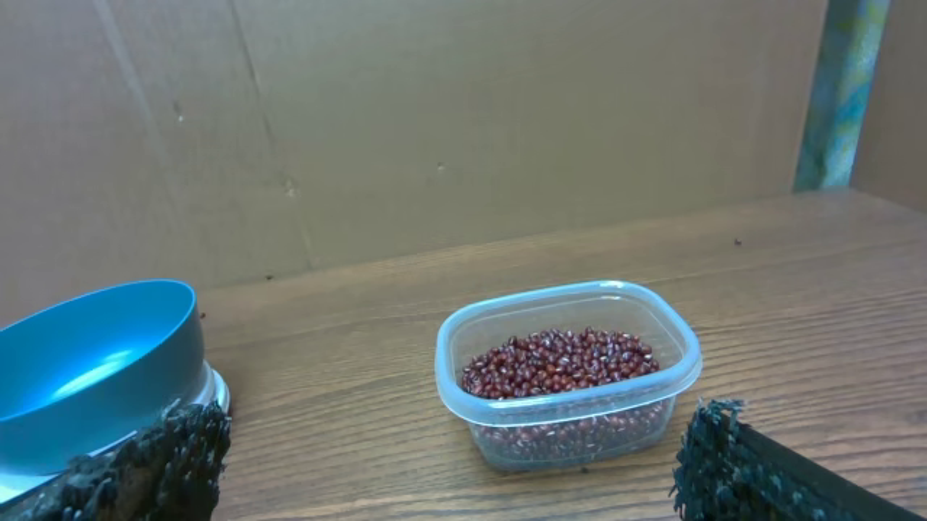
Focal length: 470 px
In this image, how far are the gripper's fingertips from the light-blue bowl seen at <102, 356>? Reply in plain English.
Looks like 0.434 m.
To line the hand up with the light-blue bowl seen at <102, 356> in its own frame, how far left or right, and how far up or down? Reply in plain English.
It's 0.308 m to the left and 0.171 m down.
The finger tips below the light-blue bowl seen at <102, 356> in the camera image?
Yes.
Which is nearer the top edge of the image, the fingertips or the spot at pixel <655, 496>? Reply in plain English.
The fingertips are nearer the top of the image than the spot at pixel <655, 496>.
